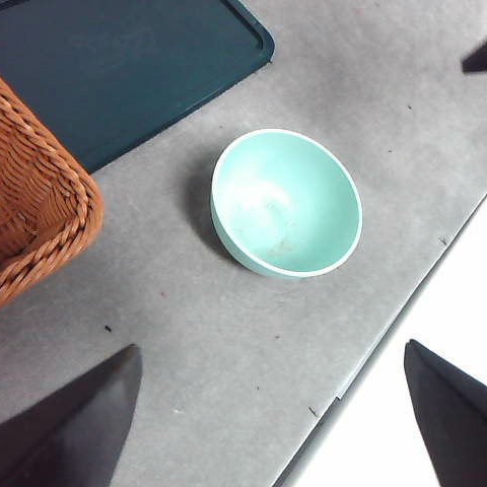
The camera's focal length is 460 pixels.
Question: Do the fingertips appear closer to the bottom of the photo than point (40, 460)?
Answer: No

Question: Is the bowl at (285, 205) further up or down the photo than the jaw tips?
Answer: Up

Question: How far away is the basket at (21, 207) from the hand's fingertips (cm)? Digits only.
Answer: 25.2

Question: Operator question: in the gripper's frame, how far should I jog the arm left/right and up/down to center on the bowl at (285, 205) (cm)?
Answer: right by 0.9, down by 3.8

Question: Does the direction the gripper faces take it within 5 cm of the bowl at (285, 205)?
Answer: Yes

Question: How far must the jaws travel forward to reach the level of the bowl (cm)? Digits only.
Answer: 28.5

